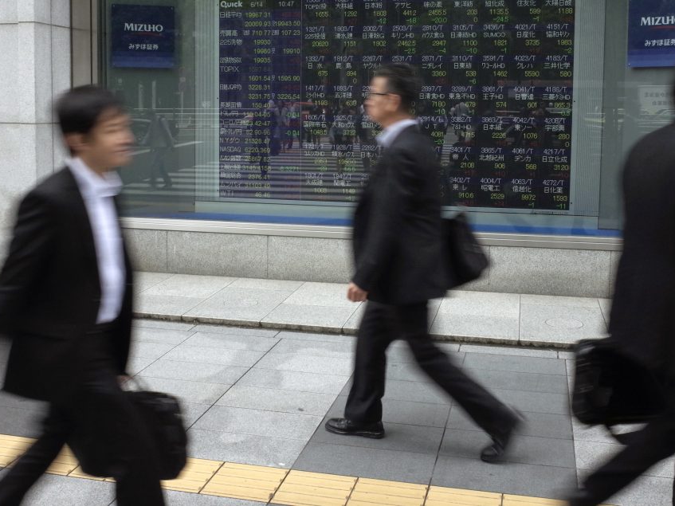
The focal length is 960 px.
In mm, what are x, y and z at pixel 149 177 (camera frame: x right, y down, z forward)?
(-1828, -736, 9381)

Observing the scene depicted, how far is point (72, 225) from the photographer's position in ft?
9.66

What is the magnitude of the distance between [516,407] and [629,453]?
236 centimetres

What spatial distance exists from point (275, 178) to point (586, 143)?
2862 mm

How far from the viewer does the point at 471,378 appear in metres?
4.56

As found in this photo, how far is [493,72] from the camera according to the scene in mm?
8380

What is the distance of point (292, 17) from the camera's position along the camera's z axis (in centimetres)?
883

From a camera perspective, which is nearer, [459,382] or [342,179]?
[459,382]

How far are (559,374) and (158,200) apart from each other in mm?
4657

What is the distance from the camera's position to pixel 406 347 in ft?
15.8

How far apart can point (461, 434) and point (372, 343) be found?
27.8 inches

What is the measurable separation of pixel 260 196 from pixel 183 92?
1.25m

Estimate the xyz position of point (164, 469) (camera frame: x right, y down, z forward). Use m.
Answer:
(-0.56, 0.71, 3.15)

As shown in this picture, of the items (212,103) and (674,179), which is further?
(212,103)

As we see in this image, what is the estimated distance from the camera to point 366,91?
28.7ft

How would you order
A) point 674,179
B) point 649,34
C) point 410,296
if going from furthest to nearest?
point 649,34 > point 410,296 > point 674,179

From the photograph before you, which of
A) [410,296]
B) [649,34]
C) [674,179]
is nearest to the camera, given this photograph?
[674,179]

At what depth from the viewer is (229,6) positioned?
29.4ft

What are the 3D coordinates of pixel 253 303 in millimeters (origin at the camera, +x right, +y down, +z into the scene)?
(-689, 414, 7928)

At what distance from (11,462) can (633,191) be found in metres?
3.05

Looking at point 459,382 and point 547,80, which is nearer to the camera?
point 459,382

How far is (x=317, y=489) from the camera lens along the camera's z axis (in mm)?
4234

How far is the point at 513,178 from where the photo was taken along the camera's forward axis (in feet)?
27.7
